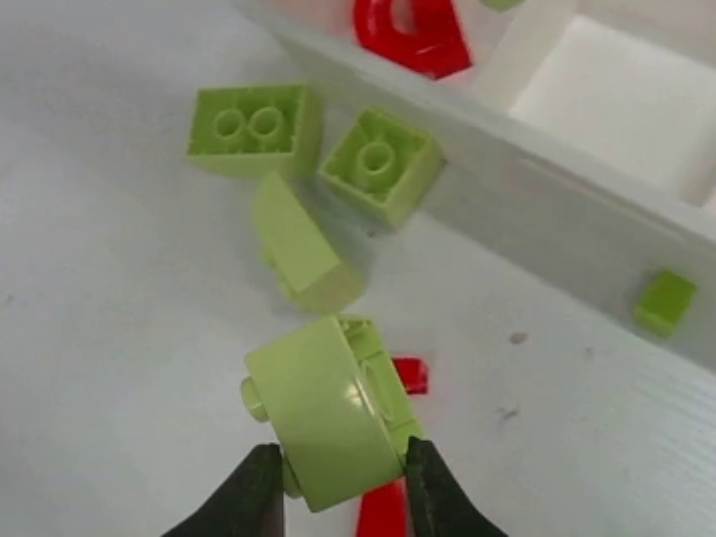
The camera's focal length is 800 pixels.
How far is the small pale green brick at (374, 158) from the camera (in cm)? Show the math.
Physical span ≈ 3.7 cm
Opposite edges: (343, 137), (425, 192)
Span in pixels = √((425 − 343)² + (192 − 137)²) = 99 px
Depth = focal length × physical span ÷ span in pixels = 800 × 3.7 ÷ 99 = 29.9 cm
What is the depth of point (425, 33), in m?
0.30
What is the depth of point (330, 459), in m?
0.14
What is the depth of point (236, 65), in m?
0.34
